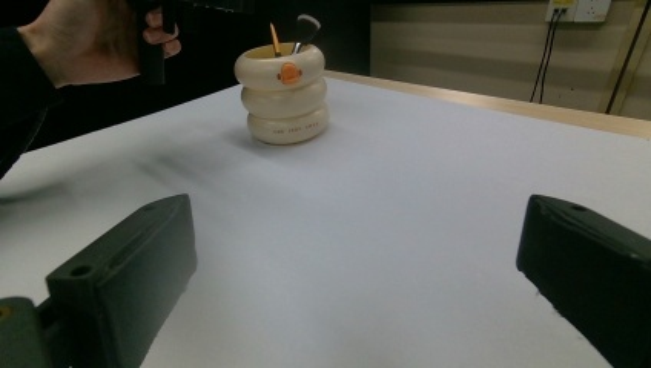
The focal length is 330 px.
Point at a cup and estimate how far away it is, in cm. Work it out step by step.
Pixel: (283, 82)
Opposite edges: (279, 57), (285, 143)
Span in pixels = √((285 − 279)² + (143 − 57)²) = 86 px
Real span ≈ 9.3 cm
Distance from the camera = focal length × real span ÷ span in pixels = 330 × 9.3 ÷ 86 = 35.7 cm
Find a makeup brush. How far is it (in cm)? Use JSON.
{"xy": [307, 26], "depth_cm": 37.8}
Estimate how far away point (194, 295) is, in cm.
21.9
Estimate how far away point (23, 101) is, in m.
0.300
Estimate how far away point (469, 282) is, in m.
0.203
